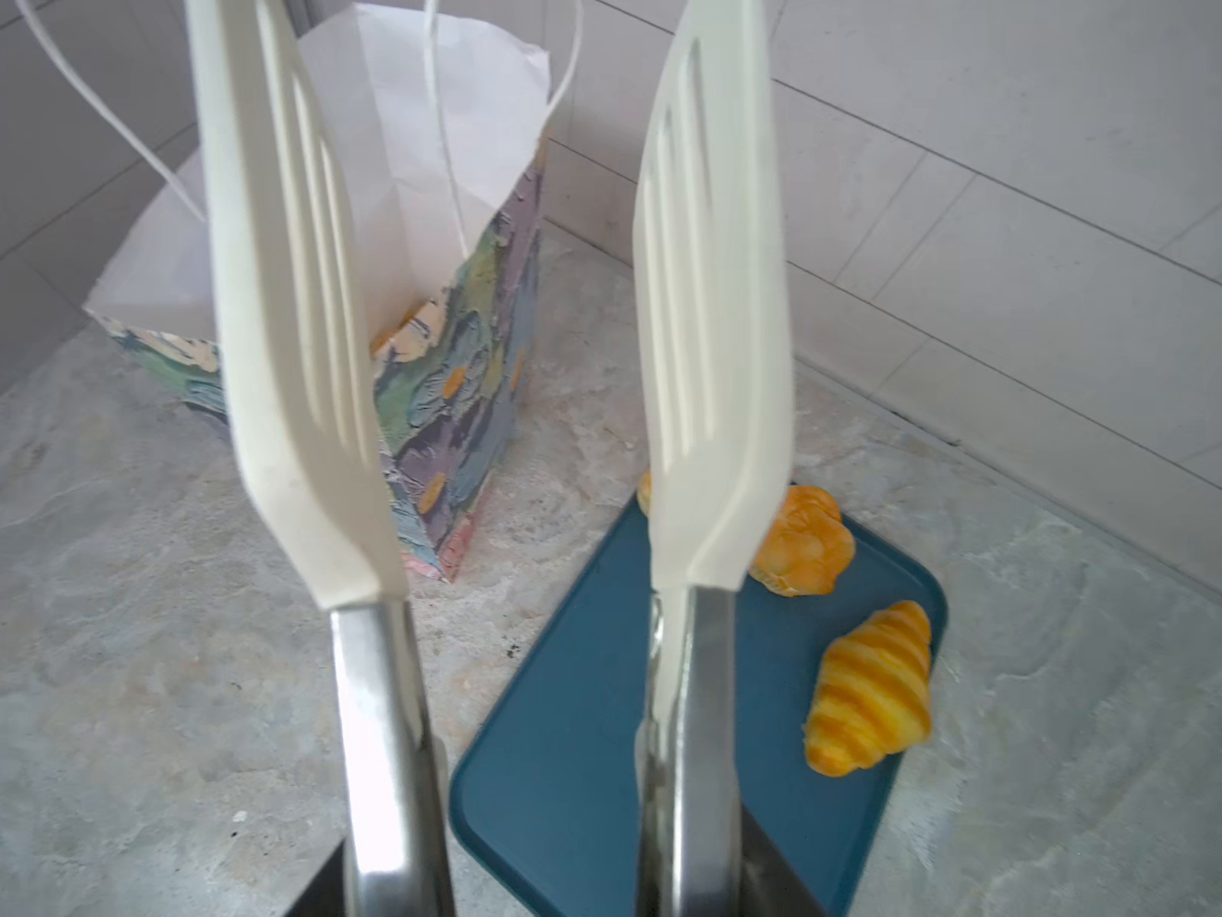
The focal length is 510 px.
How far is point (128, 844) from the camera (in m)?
0.357
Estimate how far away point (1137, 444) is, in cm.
43.8
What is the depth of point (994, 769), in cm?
40.3
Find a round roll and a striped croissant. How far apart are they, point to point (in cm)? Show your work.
Round roll: pixel (801, 541), depth ≈ 40.7 cm
Striped croissant: pixel (868, 698), depth ≈ 37.9 cm
Gap in the image plane ≈ 11.1 cm
Depth gap = 40.7 − 37.9 = 2.8 cm
Distance = √(gap in the image plane² + depth gap²) = √(11.1² + 2.8²) = 11.4 cm
